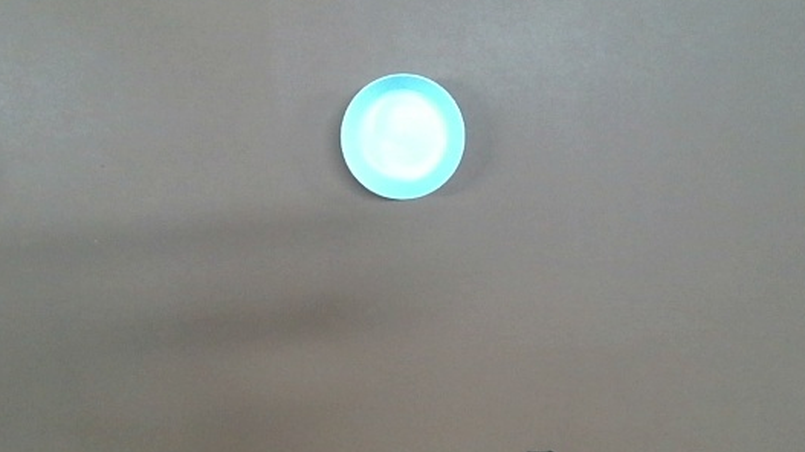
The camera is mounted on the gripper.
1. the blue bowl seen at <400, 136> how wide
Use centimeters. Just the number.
12.6
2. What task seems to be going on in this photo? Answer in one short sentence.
No task is clearly under way, as nothing is being held or moved.
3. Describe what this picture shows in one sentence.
A round, light blue bowl with a bright, whitish centre sits on a plain greyish-brown surface.
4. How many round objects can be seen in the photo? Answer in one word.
One
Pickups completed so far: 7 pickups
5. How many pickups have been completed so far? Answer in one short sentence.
So far, 7 pickups have been completed.
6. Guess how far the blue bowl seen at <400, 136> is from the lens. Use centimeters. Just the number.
60.7
